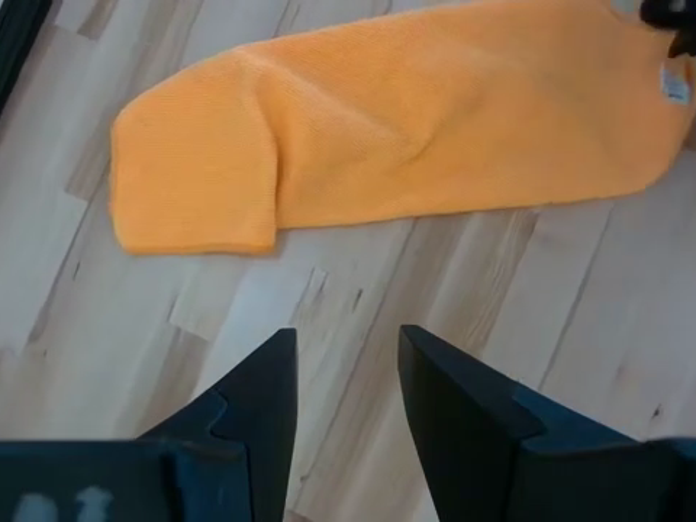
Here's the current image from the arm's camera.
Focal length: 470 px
Prompt: What's the fingertip-to-target distance if the target is the orange fabric located at (x=486, y=103) (mm)? Number only.
Response: 284

Prompt: How far ahead of the fingertips is the white printed care label located at (x=676, y=87), measured along the gripper's pointing direction (mm)? Number only.
Response: 251

Prompt: To point directly at the white printed care label located at (x=676, y=87), which way does the arm need to shift in the wrist camera view, upward or downward?
Response: up

